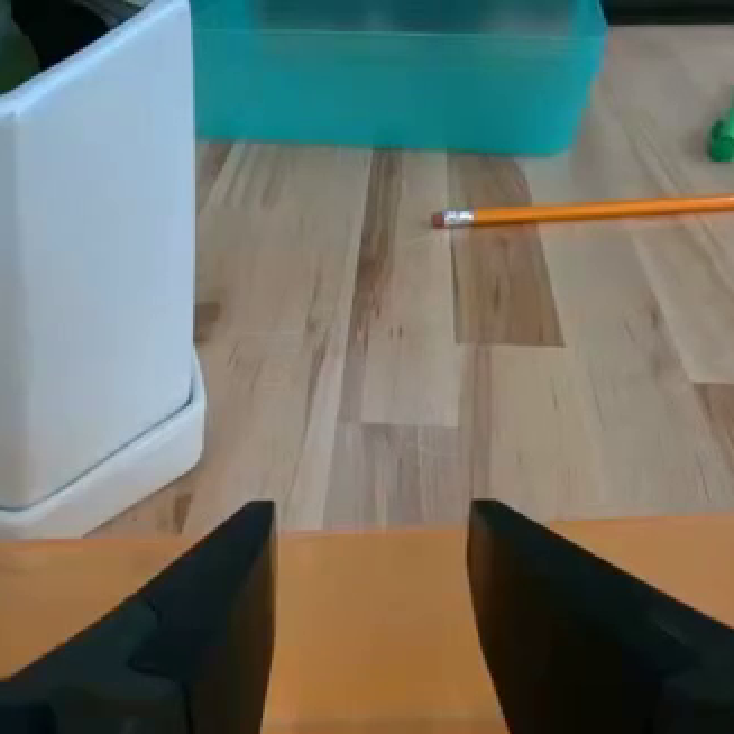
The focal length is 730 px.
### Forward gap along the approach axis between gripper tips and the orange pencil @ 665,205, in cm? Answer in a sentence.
Ignoring sideways offset, the orange pencil @ 665,205 is ahead of the fingertips along the gripper's axis by 28.8cm.

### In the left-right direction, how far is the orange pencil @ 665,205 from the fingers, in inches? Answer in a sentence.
The left-right offset of the orange pencil @ 665,205 with respect to the end effector is 6.7in right.

